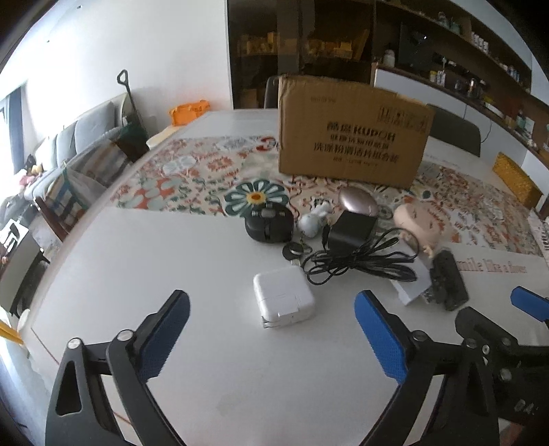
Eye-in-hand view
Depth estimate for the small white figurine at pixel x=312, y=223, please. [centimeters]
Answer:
22.3 cm
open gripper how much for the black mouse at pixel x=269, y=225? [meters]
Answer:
0.053 m
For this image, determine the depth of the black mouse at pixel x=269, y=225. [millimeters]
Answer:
219 mm
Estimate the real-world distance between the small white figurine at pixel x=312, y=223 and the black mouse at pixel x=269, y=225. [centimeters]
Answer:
4.6 cm
